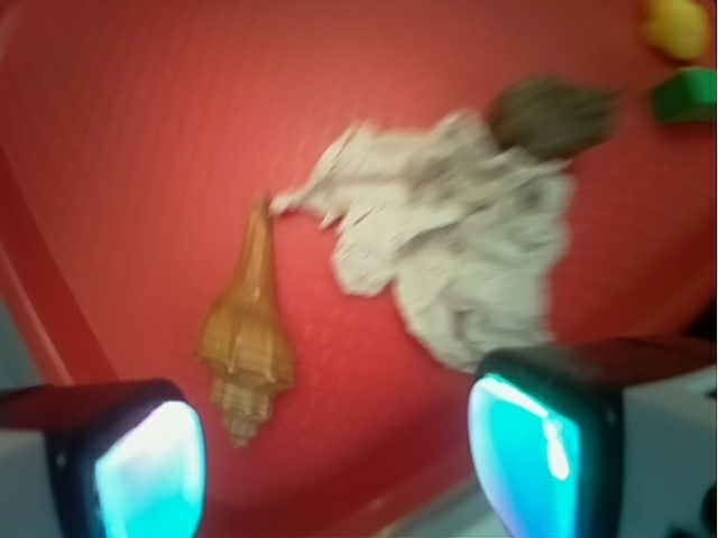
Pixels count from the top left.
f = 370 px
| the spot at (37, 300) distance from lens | 12.4 centimetres |
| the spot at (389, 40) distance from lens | 14.0 centimetres |
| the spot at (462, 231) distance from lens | 12.4 centimetres |
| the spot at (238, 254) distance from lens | 13.8 centimetres |
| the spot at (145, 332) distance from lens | 13.7 centimetres |
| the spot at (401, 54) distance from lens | 14.0 centimetres |
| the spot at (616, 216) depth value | 13.9 centimetres |
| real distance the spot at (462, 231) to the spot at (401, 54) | 7.5 centimetres |
